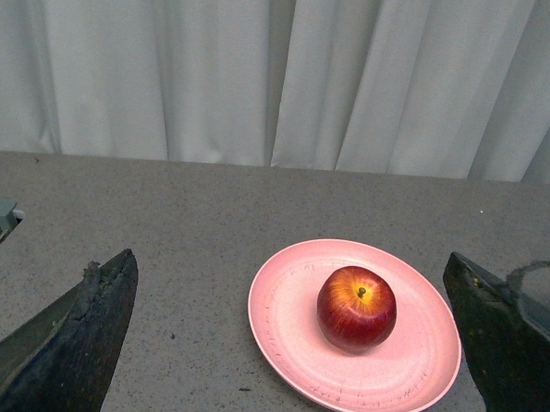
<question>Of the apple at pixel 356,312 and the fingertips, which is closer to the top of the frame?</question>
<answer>the fingertips</answer>
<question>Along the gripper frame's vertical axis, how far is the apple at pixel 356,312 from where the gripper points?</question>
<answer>down 0.200 m</answer>
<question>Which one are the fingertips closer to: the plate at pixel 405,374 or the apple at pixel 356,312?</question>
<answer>the apple</answer>
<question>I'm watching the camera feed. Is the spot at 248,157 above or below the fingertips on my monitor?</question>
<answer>above</answer>
